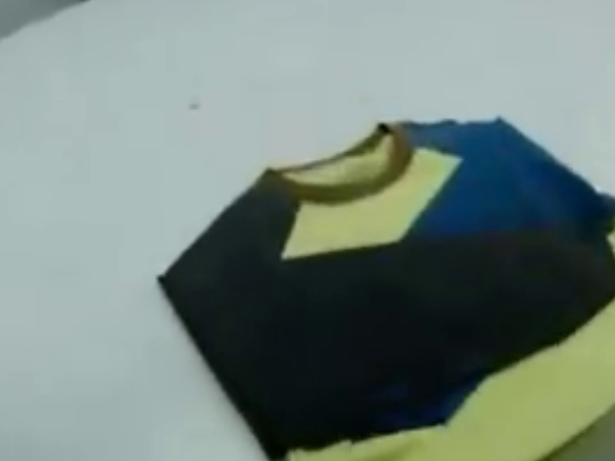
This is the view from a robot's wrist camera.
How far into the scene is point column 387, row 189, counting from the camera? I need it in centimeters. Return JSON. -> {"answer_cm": 38}
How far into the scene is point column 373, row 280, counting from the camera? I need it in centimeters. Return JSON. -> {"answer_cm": 32}
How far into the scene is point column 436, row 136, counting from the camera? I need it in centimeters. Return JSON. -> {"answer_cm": 43}
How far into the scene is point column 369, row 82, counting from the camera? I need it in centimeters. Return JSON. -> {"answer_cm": 51}
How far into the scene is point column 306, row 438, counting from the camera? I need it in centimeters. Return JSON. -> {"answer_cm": 24}
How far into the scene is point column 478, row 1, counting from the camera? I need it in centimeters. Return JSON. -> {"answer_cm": 71}
